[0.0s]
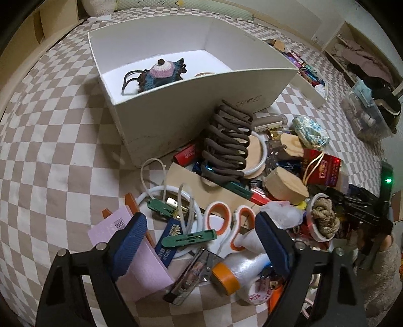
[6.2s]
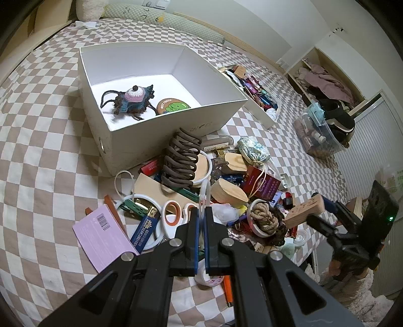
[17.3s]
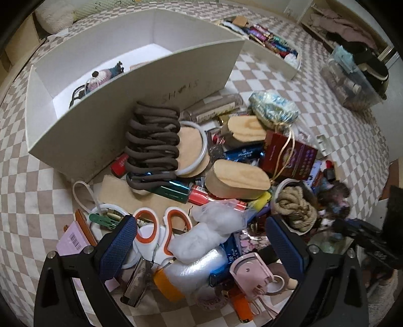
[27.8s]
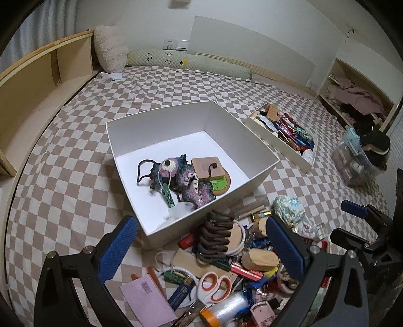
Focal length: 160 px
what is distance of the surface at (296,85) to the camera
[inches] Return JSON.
{"value_in": 42.8}
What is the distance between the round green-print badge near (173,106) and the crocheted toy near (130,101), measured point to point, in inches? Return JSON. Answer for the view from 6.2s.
{"value_in": 4.4}
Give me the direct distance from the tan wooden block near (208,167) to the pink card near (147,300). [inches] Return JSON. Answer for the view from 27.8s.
{"value_in": 12.4}
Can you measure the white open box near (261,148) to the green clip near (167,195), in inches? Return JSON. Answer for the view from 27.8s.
{"value_in": 9.4}
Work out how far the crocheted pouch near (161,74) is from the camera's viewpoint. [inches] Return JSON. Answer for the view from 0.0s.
{"value_in": 8.1}
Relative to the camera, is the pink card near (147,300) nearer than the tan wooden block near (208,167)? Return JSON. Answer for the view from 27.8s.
{"value": true}
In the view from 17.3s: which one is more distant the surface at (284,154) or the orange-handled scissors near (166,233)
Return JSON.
{"value": "surface at (284,154)"}
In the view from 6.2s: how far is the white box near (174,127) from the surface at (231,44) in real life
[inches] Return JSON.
{"value_in": 49.3}
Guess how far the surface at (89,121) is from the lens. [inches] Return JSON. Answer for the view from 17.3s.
{"value_in": 4.2}
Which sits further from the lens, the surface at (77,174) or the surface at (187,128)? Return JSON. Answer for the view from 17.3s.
{"value": "surface at (187,128)"}
